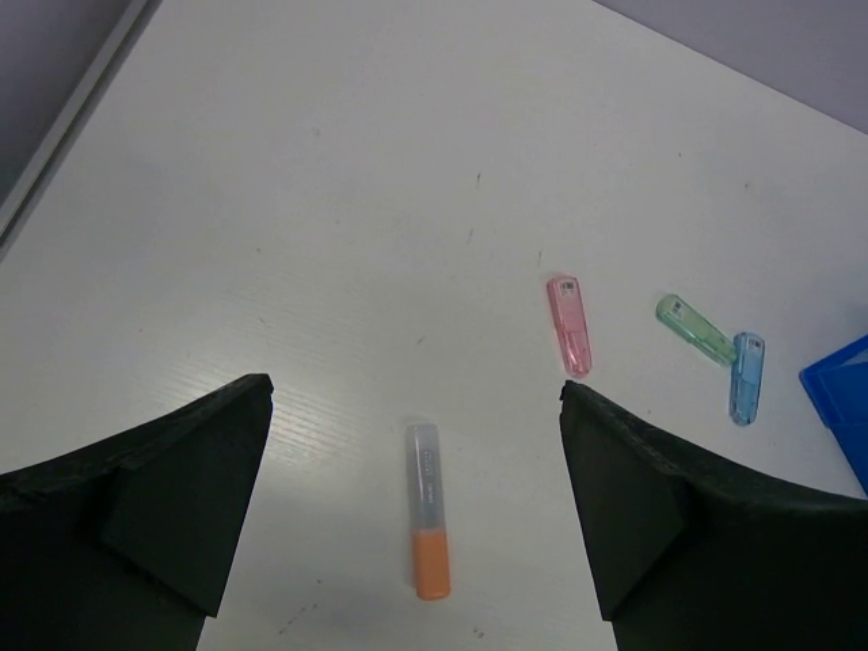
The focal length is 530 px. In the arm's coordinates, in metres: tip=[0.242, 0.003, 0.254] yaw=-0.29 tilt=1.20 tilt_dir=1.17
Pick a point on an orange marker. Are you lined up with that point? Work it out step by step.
Orange marker: pixel (429, 521)
Going straight down, the gripper lands at: (334, 452)
Gap right in the picture ≈ 0.068 m
Gap up in the picture ≈ -0.046 m
Picture right, in the arm's axes = (cos(yaw), sin(yaw)) = (cos(-0.29), sin(-0.29)) = (0.958, -0.286)
Picture up, in the arm's axes = (-sin(yaw), cos(yaw)) = (0.286, 0.958)
Move = gap right * picture right + gap up * picture up = 0.068 * (0.958, -0.286) + (-0.046) * (0.286, 0.958) = (0.052, -0.064) m
Target = tip + move = (0.242, 0.003) + (0.052, -0.064) = (0.294, -0.061) m
Distance to move = sqrt(0.052^2 + (-0.064)^2) = 0.082 m
Lined up (within 0.02 m)? 0.082 >= 0.02, so no
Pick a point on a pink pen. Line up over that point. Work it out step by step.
Pink pen: pixel (564, 297)
Going straight down, the gripper lands at: (334, 452)
Gap right in the picture ≈ 0.180 m
Gap up in the picture ≈ 0.129 m
Picture right, in the arm's axes = (cos(yaw), sin(yaw)) = (cos(-0.29), sin(-0.29)) = (0.958, -0.286)
Picture up, in the arm's axes = (-sin(yaw), cos(yaw)) = (0.286, 0.958)
Move = gap right * picture right + gap up * picture up = 0.180 * (0.958, -0.286) + 0.129 * (0.286, 0.958) = (0.209, 0.072) m
Target = tip + move = (0.242, 0.003) + (0.209, 0.072) = (0.451, 0.075) m
Distance to move = sqrt(0.209^2 + 0.072^2) = 0.221 m
Lined up to begin with (within 0.02 m)? 0.221 >= 0.02, so no
